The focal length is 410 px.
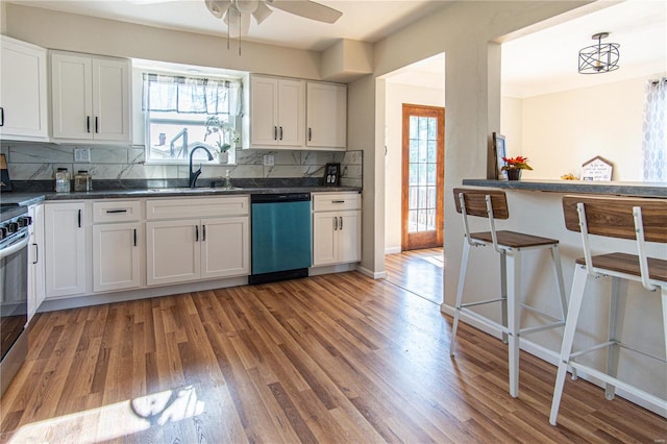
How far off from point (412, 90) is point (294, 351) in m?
4.27

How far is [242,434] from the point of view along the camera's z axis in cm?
176

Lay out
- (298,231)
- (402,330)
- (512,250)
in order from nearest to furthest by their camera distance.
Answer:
(512,250) → (402,330) → (298,231)

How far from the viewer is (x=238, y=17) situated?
250cm

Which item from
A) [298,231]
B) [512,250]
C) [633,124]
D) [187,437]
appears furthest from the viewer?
[633,124]

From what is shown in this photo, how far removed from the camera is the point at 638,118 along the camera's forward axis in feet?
17.2

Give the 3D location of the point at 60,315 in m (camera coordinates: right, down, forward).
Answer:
(-2.12, 0.73, 3.19)

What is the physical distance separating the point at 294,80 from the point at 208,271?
2.18m

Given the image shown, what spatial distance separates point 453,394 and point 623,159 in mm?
4976

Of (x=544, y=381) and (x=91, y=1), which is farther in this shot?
(x=91, y=1)

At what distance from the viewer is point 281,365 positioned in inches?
94.0

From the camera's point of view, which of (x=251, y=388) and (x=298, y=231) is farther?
(x=298, y=231)

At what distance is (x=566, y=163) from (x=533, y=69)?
5.33ft

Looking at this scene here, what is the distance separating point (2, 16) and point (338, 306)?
3.48 metres

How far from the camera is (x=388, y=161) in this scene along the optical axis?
5.56 m

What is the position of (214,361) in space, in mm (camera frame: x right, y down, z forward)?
(-709, 827, 2432)

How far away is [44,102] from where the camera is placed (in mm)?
3275

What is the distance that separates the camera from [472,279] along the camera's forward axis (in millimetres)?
3016

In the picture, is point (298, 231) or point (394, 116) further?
point (394, 116)

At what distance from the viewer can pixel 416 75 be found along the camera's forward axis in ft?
18.2

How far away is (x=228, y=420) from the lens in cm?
185

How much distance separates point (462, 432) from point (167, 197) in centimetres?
291

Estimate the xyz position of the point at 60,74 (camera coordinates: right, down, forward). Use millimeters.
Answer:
(-2246, -1215, 3371)
